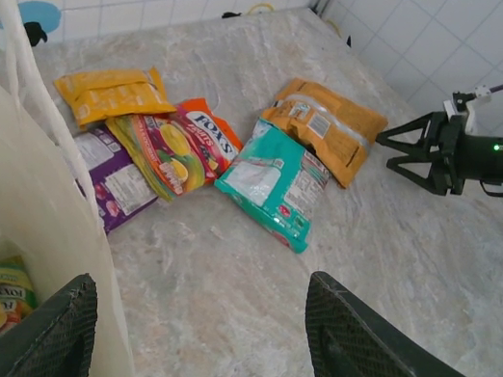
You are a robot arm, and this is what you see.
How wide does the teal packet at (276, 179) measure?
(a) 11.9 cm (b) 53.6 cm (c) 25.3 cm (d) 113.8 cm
a
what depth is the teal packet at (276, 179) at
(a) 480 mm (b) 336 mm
a
